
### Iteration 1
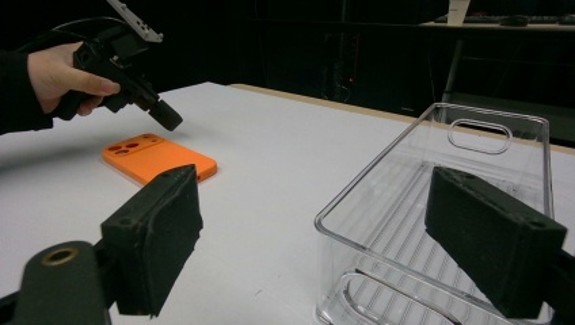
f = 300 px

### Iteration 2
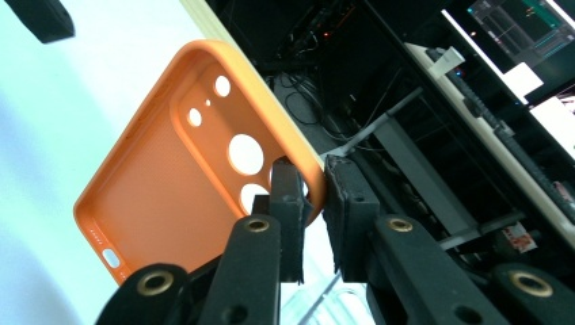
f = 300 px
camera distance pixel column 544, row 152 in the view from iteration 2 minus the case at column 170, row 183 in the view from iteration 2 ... 124cm
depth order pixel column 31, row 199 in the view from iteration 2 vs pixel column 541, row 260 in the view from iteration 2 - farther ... pixel column 541, row 260 in the view from iteration 2
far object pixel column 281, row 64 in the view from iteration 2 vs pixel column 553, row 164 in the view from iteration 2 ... pixel column 281, row 64 in the view from iteration 2
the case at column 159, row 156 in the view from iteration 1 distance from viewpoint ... 36cm
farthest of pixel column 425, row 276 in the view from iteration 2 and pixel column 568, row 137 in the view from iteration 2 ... pixel column 568, row 137 in the view from iteration 2
